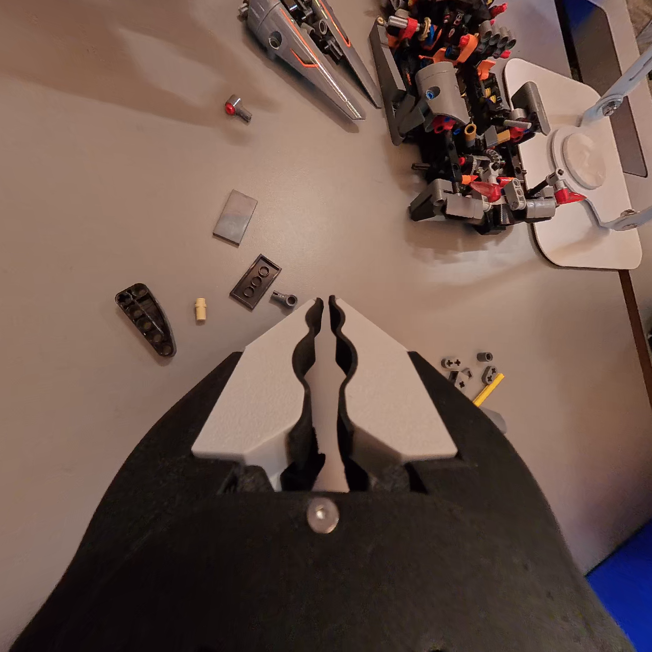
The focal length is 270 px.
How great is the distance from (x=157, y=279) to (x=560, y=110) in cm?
43.1

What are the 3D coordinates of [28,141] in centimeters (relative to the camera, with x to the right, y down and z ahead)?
(-15.2, -9.4, 14.0)

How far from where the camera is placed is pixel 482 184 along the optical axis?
0.557 feet

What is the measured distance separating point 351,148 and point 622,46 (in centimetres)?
49.8

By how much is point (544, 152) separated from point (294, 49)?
10.16 inches

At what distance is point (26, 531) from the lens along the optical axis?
117mm

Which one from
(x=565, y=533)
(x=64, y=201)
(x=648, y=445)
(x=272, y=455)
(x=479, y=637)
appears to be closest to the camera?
(x=479, y=637)

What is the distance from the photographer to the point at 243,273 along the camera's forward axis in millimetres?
165

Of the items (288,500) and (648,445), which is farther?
(648,445)

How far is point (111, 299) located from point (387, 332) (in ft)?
0.534

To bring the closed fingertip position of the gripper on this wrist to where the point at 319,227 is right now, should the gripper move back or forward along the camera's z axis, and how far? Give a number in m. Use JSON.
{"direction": "forward", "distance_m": 0.034}

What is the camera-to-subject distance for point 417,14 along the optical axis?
8.51 inches

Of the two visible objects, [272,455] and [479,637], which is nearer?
[479,637]

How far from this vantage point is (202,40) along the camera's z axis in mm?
179

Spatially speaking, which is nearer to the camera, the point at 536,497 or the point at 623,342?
the point at 536,497

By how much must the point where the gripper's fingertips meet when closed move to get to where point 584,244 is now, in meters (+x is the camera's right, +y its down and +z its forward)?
(0.257, -0.066, 0.121)

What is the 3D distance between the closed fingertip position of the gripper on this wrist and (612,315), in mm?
315

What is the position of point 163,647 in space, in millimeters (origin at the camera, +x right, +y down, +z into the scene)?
(-22, 42, 36)

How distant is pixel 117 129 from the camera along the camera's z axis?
0.506 ft

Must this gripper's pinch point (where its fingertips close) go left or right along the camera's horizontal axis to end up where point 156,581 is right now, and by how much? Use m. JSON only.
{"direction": "left", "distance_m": 0.026}

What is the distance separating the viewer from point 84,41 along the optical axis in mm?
156

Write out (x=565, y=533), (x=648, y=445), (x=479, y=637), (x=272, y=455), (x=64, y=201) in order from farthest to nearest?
1. (x=648, y=445)
2. (x=565, y=533)
3. (x=64, y=201)
4. (x=272, y=455)
5. (x=479, y=637)

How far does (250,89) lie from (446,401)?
0.228 metres

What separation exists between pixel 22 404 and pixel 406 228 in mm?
243

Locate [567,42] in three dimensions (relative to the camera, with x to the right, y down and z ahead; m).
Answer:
(0.301, -0.353, 0.341)

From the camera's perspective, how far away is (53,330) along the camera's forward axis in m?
0.131

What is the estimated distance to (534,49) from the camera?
1.005ft
